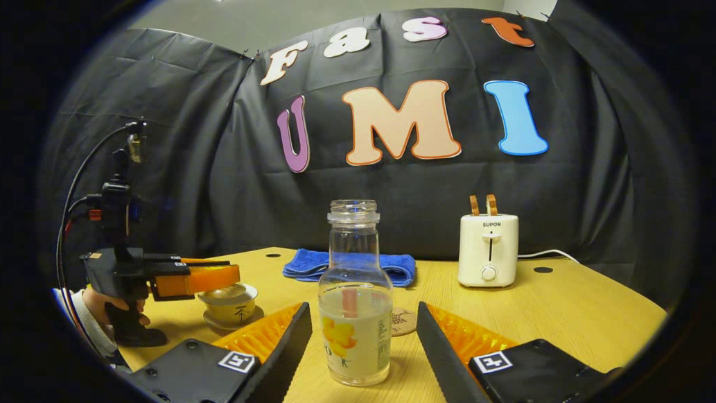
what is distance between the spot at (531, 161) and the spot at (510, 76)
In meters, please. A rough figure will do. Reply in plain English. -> The segment joining the spot at (531, 161) and the spot at (510, 76) has a length of 0.38 meters.
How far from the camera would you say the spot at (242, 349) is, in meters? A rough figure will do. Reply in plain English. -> The depth of the spot at (242, 349) is 0.07 meters.
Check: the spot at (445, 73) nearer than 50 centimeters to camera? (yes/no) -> no
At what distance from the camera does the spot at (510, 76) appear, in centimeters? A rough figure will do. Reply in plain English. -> The z-distance from the camera to the spot at (510, 76) is 55 centimeters.
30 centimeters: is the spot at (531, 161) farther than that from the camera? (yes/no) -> yes
